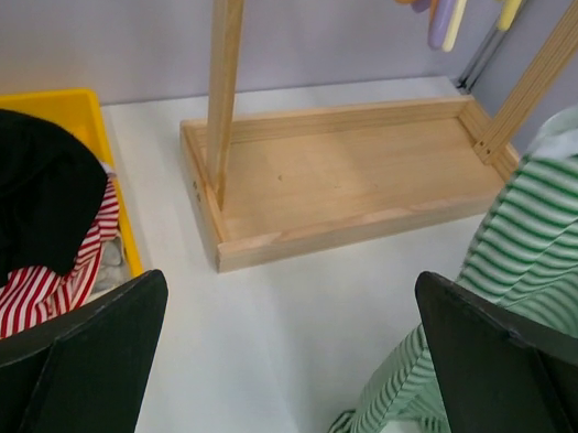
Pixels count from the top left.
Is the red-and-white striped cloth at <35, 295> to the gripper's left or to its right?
Left
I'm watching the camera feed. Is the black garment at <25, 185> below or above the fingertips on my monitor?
Above
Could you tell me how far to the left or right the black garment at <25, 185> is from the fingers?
Left 264 mm
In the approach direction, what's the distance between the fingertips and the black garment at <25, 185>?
213 mm
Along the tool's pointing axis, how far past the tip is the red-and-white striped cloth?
130 mm
